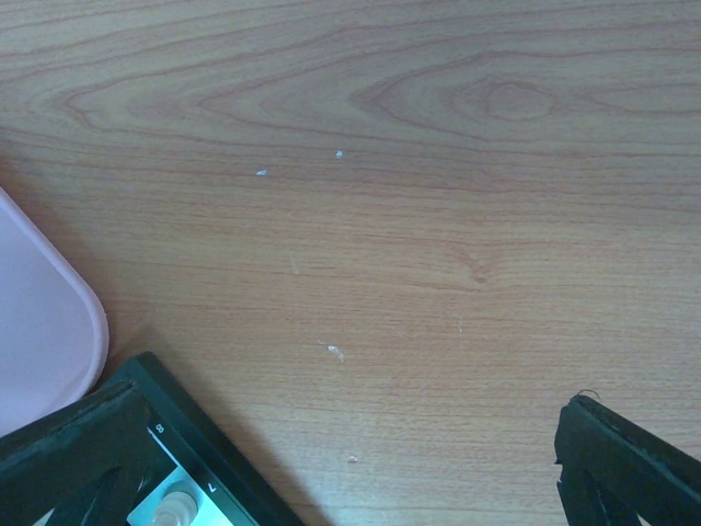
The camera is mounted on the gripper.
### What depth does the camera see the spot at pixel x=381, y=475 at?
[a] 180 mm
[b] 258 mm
a

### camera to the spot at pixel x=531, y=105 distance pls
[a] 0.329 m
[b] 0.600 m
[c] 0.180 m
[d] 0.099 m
c

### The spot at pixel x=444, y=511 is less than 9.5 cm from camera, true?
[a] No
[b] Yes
a

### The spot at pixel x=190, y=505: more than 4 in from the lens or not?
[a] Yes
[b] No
a

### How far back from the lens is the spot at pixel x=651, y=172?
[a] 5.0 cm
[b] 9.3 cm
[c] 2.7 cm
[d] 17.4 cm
d

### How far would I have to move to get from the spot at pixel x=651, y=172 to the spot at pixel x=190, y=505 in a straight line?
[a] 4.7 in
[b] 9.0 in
b

